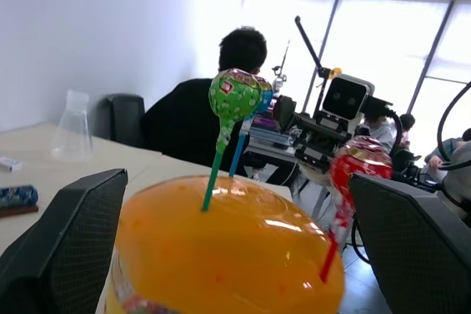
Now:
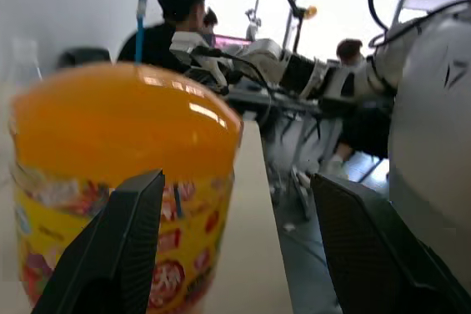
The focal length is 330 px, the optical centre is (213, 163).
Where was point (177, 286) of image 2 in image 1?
out of view
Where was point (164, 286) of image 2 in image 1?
out of view
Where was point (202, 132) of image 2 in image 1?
[317, 278]
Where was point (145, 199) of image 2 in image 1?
on the gripper
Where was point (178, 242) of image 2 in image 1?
out of view
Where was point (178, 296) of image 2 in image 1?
out of view
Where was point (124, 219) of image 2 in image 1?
on the gripper
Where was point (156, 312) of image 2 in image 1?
out of view
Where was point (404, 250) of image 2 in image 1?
on the gripper
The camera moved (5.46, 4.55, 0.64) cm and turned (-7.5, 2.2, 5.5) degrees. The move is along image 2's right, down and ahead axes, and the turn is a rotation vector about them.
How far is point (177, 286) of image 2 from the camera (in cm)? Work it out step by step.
Same point in image 1: out of view, so can't triangulate
Estimated depth ≈ 17.9 cm
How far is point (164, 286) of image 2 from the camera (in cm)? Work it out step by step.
Same point in image 1: out of view, so can't triangulate
Estimated depth ≈ 17.4 cm
